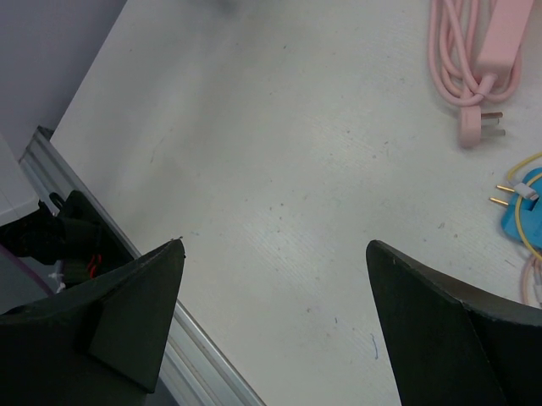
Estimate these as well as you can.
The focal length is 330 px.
L/R offset from the gripper to the plug near (x=477, y=124) - Right by 17.4 cm.
remaining stroke from fingertips to the plug near (x=477, y=124) - 15.7 cm.
